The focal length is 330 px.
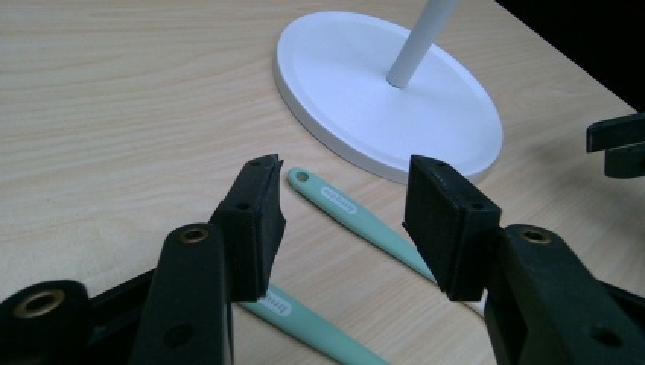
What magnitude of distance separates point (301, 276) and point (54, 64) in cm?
19.7

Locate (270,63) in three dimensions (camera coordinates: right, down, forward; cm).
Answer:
(-4.1, -9.6, 26.7)

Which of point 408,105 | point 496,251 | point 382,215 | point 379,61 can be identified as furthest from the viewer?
point 379,61

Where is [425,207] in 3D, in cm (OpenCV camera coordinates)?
(3.1, 0.8, 9.7)

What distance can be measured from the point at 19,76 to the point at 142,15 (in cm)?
10.1

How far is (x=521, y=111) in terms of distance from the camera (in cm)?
35.2

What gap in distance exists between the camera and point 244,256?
0.080 m

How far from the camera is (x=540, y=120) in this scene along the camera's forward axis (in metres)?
0.353

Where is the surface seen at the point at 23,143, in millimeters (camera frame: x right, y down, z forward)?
(-150, -19, 165)

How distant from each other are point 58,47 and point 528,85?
0.463 metres

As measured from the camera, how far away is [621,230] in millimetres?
281

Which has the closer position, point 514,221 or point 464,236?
point 464,236

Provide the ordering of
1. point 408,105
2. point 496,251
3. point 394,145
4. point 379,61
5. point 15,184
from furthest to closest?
point 379,61 > point 408,105 > point 394,145 > point 15,184 > point 496,251

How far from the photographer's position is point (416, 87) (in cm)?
29.1

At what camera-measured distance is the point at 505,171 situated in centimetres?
28.0

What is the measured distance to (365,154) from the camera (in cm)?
22.0

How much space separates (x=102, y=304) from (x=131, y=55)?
0.695 ft

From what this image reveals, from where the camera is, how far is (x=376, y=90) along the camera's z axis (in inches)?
10.56

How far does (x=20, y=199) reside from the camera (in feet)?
0.489

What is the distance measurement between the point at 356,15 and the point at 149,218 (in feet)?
0.927

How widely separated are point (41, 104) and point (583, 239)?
381 millimetres

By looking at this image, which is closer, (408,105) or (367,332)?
(367,332)

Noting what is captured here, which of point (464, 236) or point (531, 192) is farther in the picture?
point (531, 192)
